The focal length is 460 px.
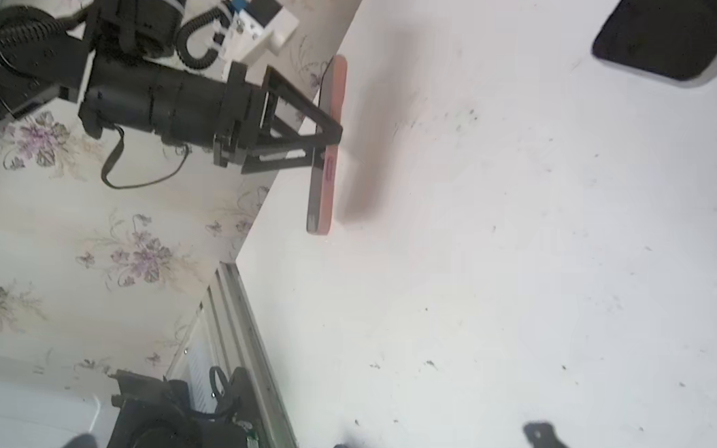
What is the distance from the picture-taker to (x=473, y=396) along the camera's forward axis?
0.292 metres

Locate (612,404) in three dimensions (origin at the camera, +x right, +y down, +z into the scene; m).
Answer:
(0.117, 0.078, 0.233)

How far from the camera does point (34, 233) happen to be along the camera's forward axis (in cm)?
58.2

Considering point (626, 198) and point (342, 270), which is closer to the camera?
point (626, 198)

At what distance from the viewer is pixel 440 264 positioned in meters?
0.343

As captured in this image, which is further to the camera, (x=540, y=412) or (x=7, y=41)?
(x=7, y=41)

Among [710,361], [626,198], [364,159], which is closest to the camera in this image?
[710,361]

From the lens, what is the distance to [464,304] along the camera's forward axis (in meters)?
0.316

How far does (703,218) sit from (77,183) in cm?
64.6

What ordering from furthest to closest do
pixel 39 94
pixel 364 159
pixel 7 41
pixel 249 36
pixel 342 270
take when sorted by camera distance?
pixel 364 159 > pixel 342 270 > pixel 249 36 > pixel 39 94 > pixel 7 41

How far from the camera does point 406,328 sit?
35.2 centimetres

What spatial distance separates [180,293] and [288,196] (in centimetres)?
26.4

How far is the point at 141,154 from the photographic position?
1.982 feet

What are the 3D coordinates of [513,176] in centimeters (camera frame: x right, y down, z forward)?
(10.1, -3.1, 31.6)

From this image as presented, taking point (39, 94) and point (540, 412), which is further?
point (39, 94)

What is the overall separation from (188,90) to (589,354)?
319mm

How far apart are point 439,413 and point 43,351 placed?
62.6 cm

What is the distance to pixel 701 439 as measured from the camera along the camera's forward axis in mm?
205

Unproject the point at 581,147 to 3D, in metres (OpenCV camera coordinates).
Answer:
(0.130, -0.043, 0.284)

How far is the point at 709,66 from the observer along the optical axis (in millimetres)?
237

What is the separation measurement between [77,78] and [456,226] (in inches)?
11.97

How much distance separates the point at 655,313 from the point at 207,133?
0.312 metres

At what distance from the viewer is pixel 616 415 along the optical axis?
0.231 m
